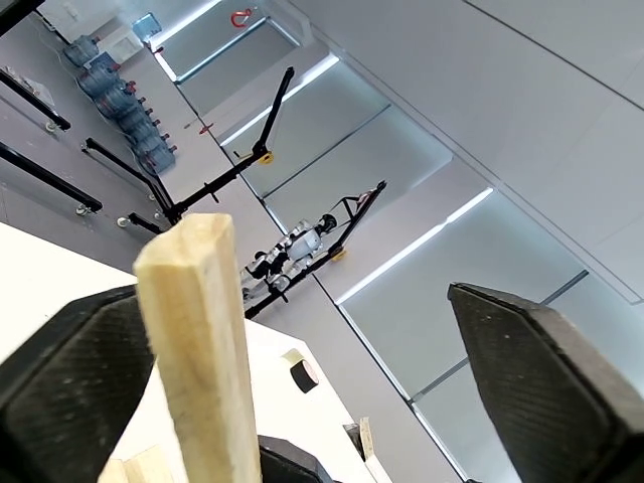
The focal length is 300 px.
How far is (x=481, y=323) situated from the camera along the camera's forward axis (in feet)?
0.27

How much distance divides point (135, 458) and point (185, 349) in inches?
13.68

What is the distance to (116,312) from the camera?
68mm

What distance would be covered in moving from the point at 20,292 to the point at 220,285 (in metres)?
0.41

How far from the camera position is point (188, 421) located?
58 millimetres

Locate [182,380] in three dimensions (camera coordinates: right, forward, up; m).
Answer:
(-0.025, 0.055, -0.021)

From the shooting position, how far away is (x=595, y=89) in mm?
1646

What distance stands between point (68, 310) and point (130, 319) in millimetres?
12

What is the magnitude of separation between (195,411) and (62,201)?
2.41m

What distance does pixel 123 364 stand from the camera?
0.07 meters

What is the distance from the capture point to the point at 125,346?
0.07 m

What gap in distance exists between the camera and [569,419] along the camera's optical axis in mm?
52

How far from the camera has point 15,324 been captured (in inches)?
11.80

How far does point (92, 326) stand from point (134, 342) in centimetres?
1.4

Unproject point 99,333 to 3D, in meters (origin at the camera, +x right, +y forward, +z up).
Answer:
(-0.045, 0.063, -0.014)

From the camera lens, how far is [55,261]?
0.40m

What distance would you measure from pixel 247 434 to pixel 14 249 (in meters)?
0.44

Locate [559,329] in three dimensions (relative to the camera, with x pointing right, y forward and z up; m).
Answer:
(0.048, 0.061, -0.013)
